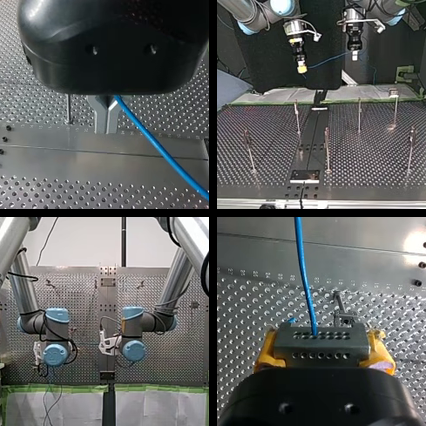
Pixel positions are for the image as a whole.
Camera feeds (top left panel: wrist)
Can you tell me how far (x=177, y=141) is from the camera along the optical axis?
1.878ft

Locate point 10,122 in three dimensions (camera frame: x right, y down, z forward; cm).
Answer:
(-20.9, 3.9, 57.2)

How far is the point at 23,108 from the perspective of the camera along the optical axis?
1.984ft

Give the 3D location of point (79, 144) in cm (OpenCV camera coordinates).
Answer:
(-5.2, 8.4, 54.5)

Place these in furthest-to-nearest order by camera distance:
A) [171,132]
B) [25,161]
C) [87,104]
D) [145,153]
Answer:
[87,104]
[171,132]
[145,153]
[25,161]

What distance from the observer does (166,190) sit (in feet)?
1.612

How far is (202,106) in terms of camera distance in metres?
0.653

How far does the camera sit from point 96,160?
0.523 m

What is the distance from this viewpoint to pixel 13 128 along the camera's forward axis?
0.560 meters

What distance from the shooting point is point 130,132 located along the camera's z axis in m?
0.580

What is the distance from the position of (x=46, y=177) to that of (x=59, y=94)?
0.226m

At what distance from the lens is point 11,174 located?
0.484 metres

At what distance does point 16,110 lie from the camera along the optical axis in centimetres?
59.8

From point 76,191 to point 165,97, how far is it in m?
0.326

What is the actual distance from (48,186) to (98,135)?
0.506 feet

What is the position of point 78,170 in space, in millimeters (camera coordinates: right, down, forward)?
(-49, 127, 504)

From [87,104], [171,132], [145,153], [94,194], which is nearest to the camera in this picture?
[94,194]

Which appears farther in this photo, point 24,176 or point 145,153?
point 145,153

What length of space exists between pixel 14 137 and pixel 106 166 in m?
0.202

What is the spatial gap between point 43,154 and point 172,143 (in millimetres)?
272

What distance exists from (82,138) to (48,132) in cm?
7.5

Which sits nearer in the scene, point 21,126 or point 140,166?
point 140,166
